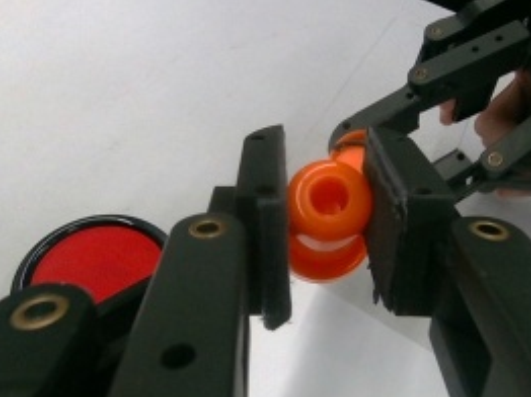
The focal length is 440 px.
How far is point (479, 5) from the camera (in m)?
0.179
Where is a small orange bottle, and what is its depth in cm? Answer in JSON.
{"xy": [327, 189], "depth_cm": 10.4}
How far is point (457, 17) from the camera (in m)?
0.182
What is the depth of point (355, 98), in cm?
31.6
